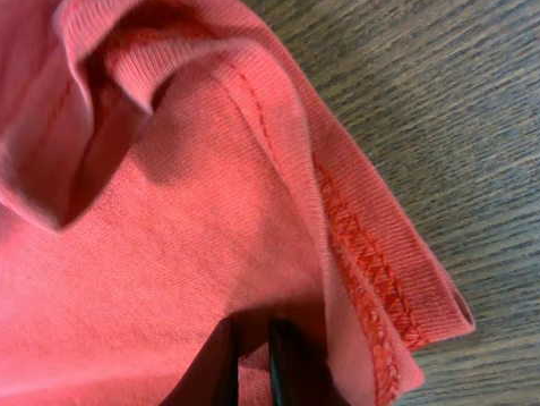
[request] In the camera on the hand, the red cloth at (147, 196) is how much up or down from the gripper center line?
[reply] up: 3.2 cm
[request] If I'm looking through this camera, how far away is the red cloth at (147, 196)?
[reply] 9.6 cm
